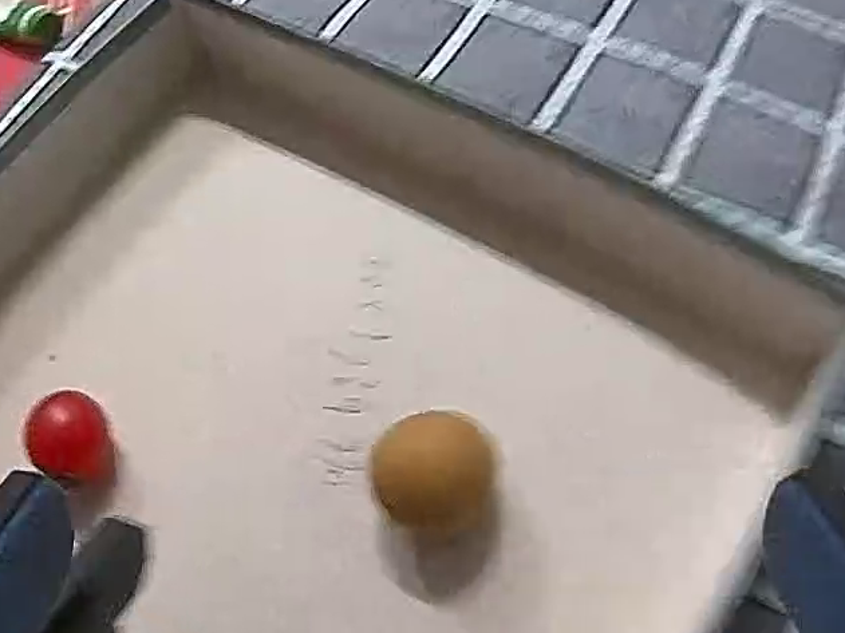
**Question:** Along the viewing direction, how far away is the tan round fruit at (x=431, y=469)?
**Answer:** Around 15.7 centimetres.

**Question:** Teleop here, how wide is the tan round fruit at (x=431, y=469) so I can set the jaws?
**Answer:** Around 2.5 centimetres.

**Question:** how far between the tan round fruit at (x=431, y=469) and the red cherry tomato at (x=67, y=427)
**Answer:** Around 8.6 centimetres.

